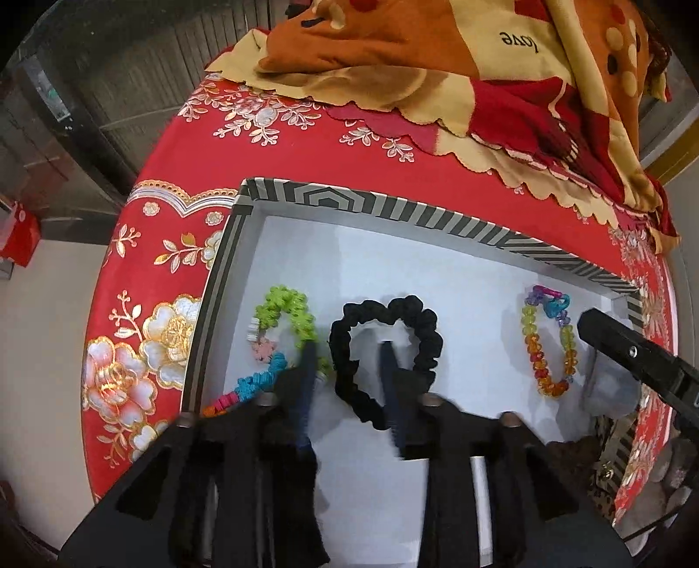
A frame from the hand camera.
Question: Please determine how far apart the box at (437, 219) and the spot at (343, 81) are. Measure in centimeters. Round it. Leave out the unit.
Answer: 16

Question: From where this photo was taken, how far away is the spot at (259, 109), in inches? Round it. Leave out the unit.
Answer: 7

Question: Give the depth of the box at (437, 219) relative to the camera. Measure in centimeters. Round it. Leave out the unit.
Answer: 13

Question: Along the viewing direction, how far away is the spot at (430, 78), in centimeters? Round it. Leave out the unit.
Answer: 17

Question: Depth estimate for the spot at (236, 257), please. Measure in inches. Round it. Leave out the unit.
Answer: 5

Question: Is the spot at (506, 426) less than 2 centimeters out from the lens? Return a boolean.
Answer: False

